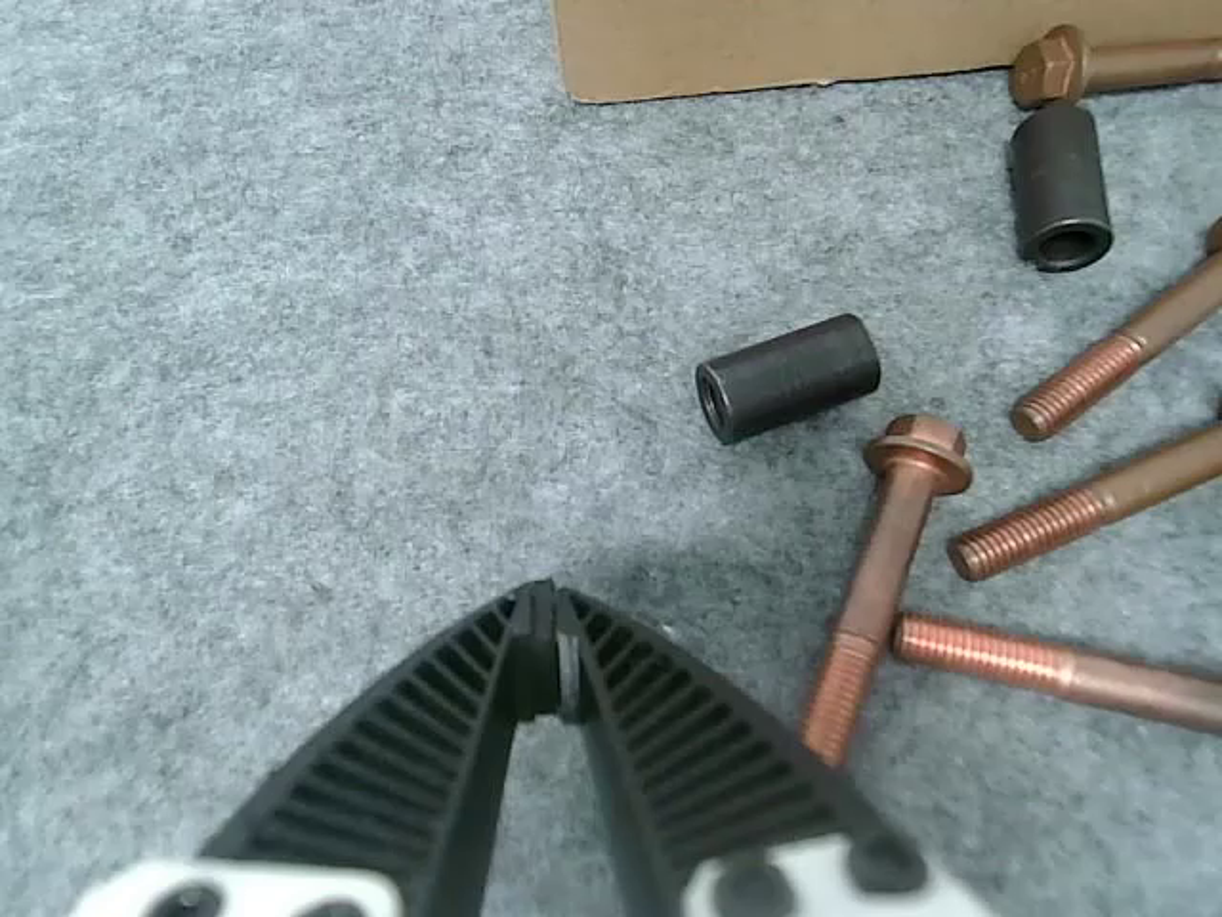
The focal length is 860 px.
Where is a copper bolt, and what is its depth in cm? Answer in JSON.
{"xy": [919, 459], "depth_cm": 16.4}
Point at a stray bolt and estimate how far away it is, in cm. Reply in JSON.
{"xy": [1058, 65], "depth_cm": 20.5}
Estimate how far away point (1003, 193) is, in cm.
20.8
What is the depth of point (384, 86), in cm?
23.5
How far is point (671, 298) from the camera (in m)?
0.200
